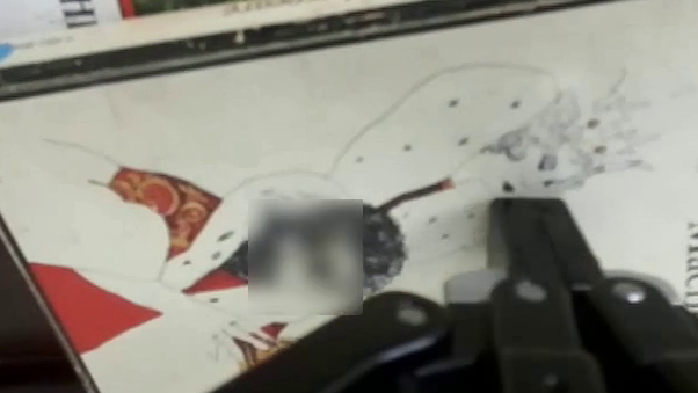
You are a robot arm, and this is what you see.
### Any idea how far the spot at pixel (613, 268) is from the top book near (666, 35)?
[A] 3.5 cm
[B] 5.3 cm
[B]

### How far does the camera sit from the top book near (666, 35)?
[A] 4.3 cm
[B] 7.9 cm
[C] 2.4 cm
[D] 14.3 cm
[D]

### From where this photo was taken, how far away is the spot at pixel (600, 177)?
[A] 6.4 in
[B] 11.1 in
[A]

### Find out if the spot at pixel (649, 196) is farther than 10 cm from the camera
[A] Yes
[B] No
[A]

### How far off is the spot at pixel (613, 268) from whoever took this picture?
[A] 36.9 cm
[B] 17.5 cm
[B]

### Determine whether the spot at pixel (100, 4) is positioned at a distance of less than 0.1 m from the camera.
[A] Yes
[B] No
[B]

